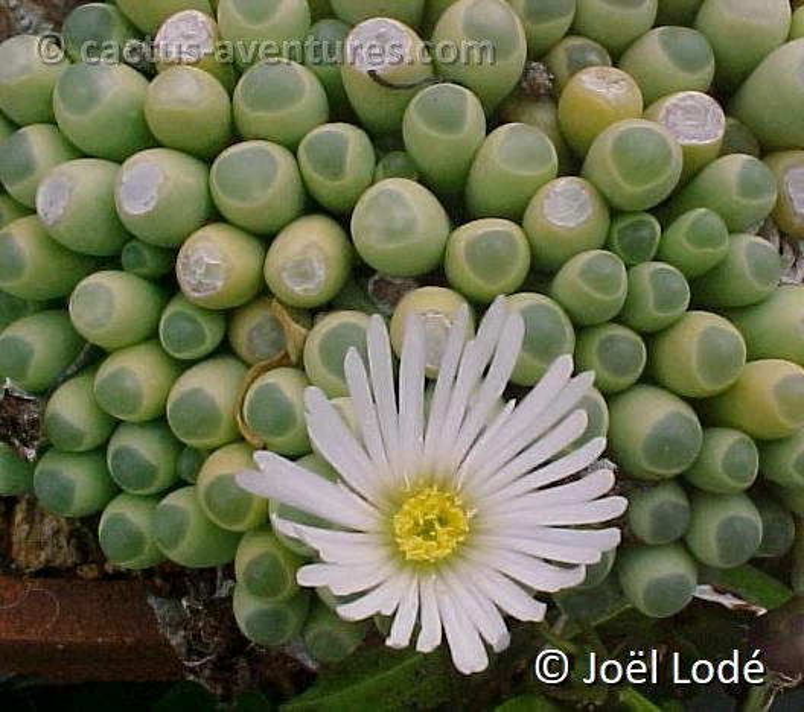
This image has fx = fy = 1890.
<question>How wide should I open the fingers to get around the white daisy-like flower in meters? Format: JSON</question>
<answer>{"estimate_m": 0.030}</answer>
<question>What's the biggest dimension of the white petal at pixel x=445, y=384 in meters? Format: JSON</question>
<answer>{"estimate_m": 0.014}</answer>
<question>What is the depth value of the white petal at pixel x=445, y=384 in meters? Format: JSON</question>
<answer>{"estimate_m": 0.161}</answer>
